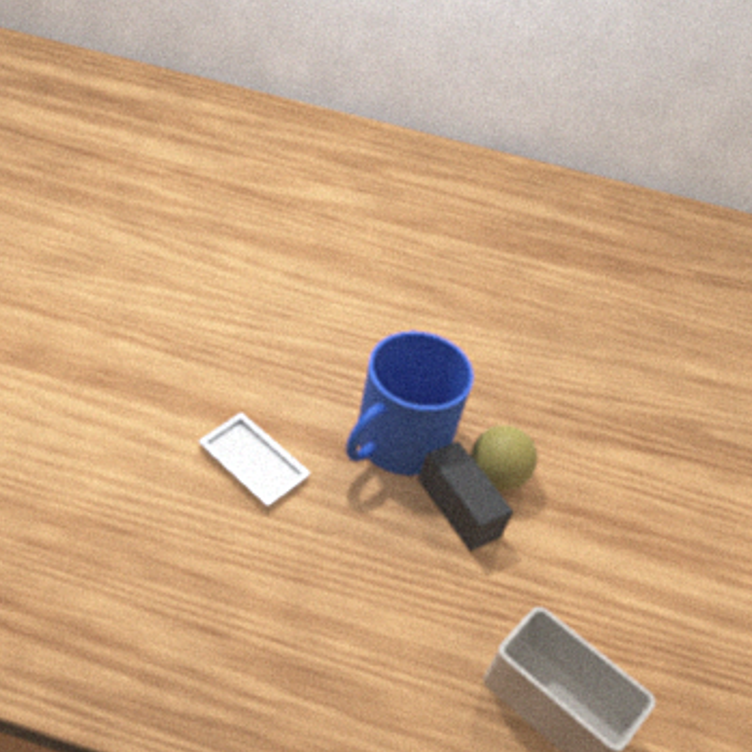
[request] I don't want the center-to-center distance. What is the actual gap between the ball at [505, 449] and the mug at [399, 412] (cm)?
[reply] roughly 1.8cm
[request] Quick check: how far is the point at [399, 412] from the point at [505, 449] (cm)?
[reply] roughly 9.7cm
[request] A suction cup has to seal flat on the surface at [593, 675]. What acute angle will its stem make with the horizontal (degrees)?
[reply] roughly 0°
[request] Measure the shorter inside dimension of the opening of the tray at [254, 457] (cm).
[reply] roughly 4.2cm
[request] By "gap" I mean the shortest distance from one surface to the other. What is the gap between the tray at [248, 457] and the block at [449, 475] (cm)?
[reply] roughly 9.6cm
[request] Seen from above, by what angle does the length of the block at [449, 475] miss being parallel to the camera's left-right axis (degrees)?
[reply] roughly 59°
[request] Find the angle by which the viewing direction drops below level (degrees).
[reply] roughly 47°
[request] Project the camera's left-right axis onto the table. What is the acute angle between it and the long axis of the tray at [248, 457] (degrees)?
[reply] roughly 43°
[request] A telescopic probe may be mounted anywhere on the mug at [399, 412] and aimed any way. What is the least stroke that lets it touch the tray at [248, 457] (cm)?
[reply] roughly 3.7cm
